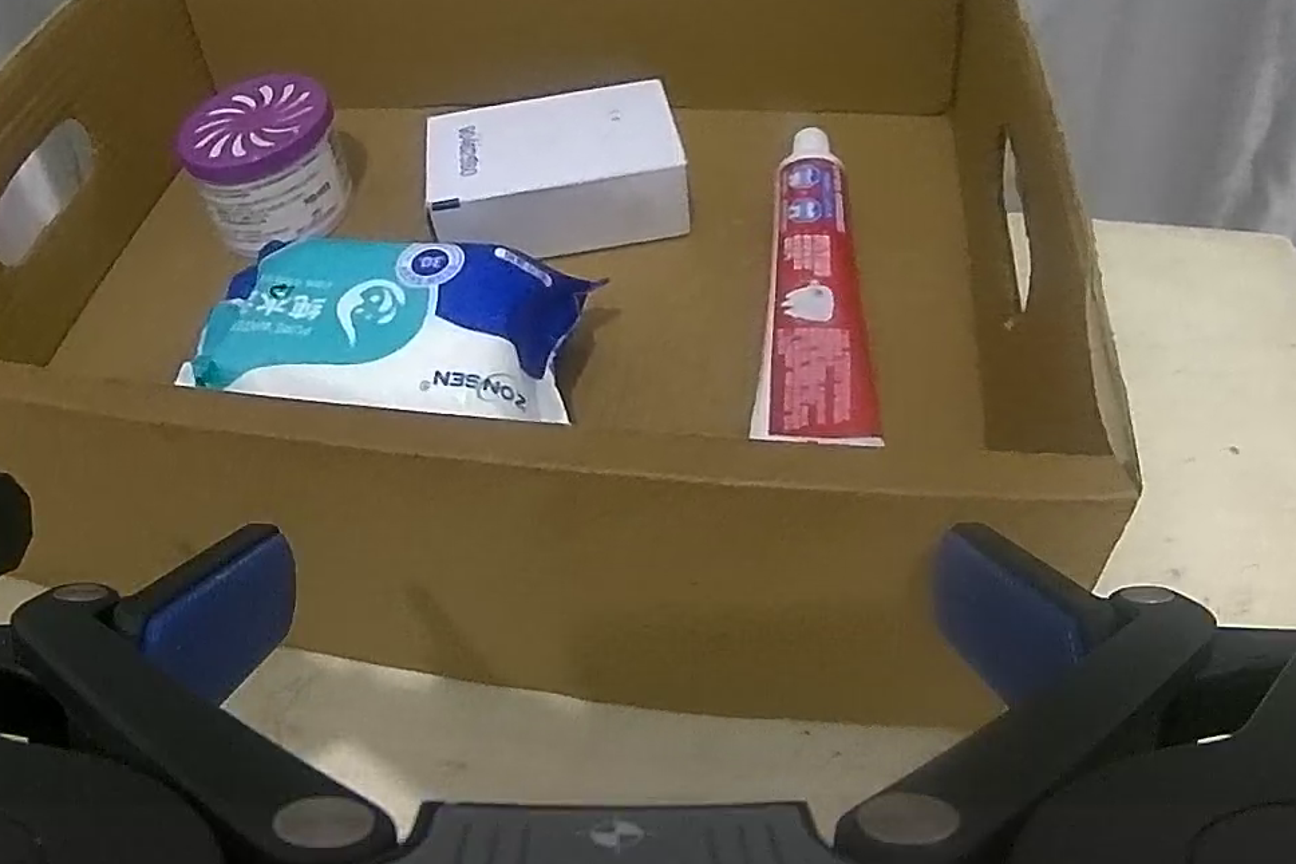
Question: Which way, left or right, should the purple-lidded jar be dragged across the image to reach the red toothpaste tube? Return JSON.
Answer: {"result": "right"}

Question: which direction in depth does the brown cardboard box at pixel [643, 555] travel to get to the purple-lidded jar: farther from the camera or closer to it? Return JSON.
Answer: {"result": "farther"}

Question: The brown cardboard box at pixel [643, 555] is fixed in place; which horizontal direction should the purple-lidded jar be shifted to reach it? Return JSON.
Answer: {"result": "right"}

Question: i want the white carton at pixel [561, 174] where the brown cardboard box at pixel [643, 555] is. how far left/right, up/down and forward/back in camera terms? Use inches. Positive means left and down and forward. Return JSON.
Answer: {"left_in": -1.2, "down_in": 3.7, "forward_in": -6.3}

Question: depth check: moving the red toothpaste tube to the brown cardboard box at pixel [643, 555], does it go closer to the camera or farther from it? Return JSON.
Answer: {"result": "closer"}

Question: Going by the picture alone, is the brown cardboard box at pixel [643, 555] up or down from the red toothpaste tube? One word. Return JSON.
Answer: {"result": "down"}

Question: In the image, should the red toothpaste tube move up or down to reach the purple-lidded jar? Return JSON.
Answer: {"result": "up"}

